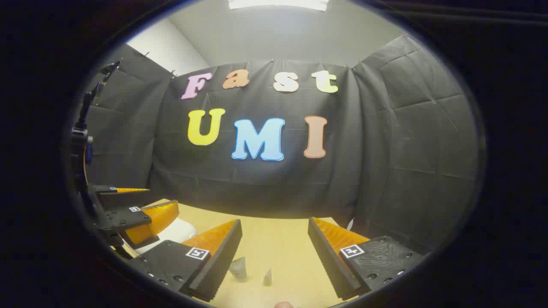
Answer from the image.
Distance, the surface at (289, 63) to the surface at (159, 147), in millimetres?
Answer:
1312 mm
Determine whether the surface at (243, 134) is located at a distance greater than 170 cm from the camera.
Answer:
Nope
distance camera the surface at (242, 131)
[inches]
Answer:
32 in
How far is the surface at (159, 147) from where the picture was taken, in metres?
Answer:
0.83 m
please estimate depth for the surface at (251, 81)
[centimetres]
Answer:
82 cm
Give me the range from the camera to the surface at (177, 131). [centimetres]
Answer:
83 cm
